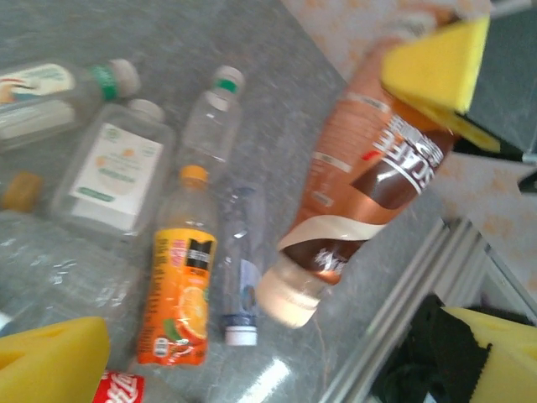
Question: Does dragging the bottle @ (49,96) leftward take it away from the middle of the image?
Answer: Yes.

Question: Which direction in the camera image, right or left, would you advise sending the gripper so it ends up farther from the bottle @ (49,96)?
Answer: Right.

